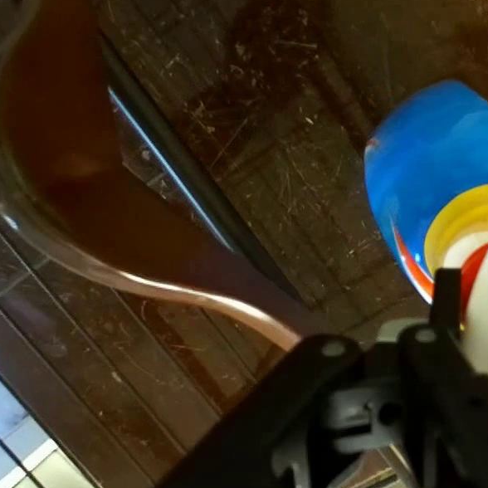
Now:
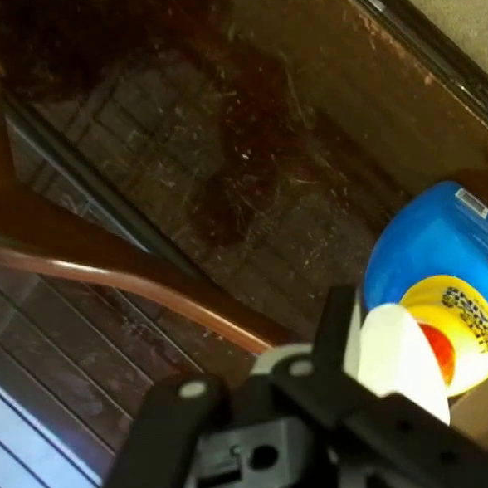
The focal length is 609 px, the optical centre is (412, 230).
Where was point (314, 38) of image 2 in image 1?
[429, 9]
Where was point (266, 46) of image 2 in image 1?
[368, 3]
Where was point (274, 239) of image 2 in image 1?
[320, 219]
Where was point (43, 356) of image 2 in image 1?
[6, 284]
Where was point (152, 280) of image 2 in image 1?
[265, 312]
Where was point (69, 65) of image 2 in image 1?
out of view
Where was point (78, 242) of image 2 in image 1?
[195, 263]
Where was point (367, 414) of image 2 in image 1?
on the gripper
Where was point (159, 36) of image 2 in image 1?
out of view
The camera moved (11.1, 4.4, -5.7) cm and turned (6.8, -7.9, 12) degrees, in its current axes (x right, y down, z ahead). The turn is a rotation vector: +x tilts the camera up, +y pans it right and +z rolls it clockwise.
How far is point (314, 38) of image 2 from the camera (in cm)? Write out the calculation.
In image 1: (429, 9)
Lens distortion: small
Without the rotation = (429, 9) rotated by (-6.8, 7.9, -12) degrees = (473, 79)
Parallax in x = 473 − 314 = 159 px
Pixels from centre = 473 − 412 = 61 px
Depth = (focal length × move right − pixels from centre × move ahead) / parallax = (609 × 11.1 − 61 × (-5.7)) / 159 = (6759.9 − (-347.7)) / 159 = 7107.6 / 159 = 44.7 cm
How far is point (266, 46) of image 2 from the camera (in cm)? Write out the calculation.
In image 1: (368, 3)
Lens distortion: small
Without the rotation = (368, 3) rotated by (-6.8, 7.9, -12) degrees = (415, 88)
Parallax in x = 415 − 266 = 149 px
Pixels from centre = 415 − 412 = 3 px
Depth = (focal length × move right − pixels from centre × move ahead) / parallax = (609 × 11.1 − 3 × (-5.7)) / 149 = (6759.9 − (-17.1)) / 149 = 6777 / 149 = 45.5 cm
